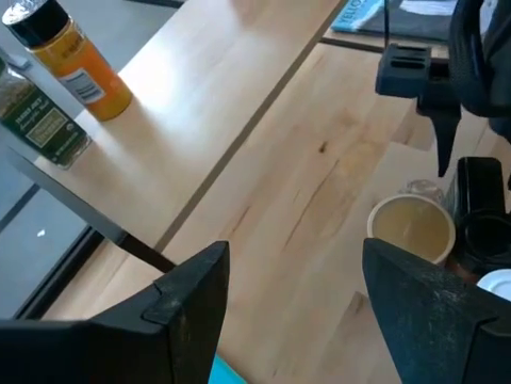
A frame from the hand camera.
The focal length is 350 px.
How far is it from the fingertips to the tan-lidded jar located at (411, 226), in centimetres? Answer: Close to 17.0 centimetres.
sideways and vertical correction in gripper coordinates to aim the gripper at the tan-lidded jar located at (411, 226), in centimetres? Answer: Move 9.8 centimetres right and 5.1 centimetres down.
